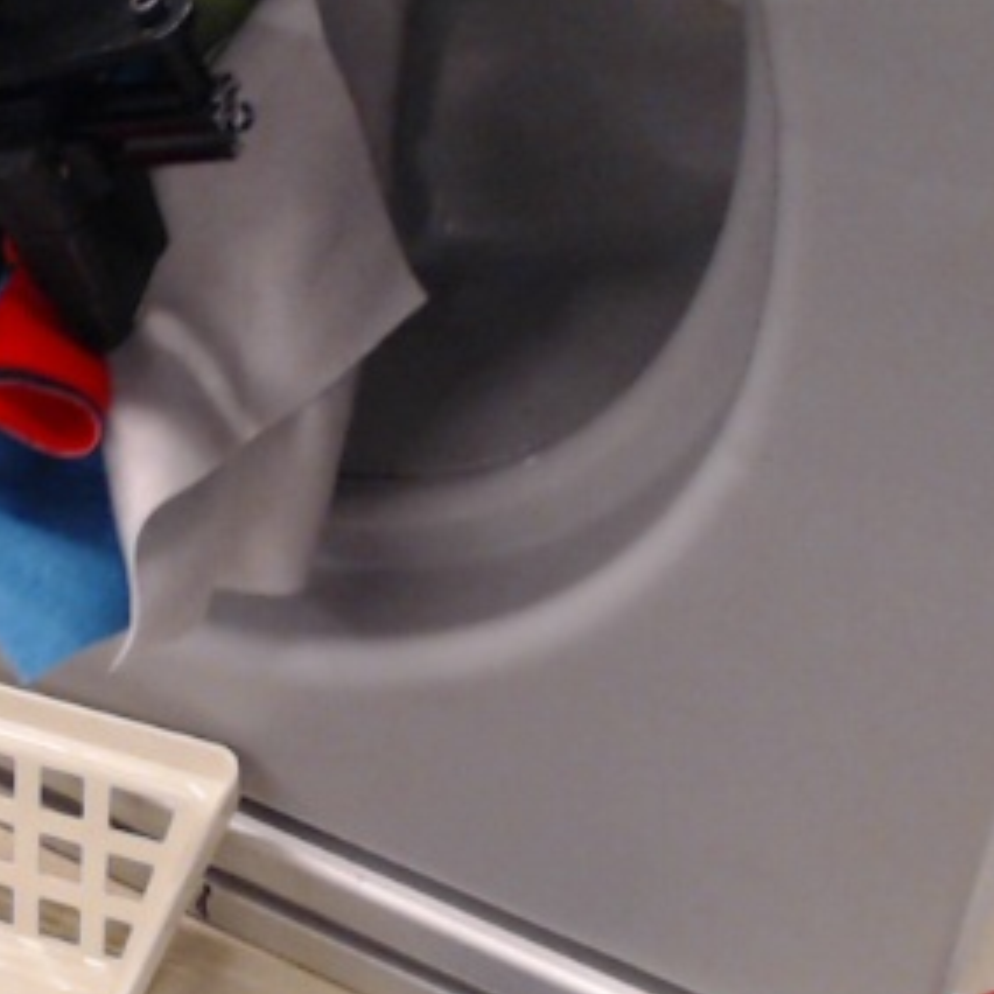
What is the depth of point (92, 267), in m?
0.369
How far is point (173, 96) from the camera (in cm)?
34.7
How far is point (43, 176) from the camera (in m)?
0.349
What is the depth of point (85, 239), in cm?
36.2
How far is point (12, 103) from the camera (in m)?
0.351
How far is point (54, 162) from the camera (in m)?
0.348
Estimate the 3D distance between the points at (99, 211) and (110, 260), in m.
0.011
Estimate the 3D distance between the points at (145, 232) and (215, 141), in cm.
5.1
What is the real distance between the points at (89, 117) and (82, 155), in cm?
0.6
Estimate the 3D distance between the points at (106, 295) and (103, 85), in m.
0.037
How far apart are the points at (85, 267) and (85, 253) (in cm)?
0.4
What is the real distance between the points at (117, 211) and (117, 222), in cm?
0.2
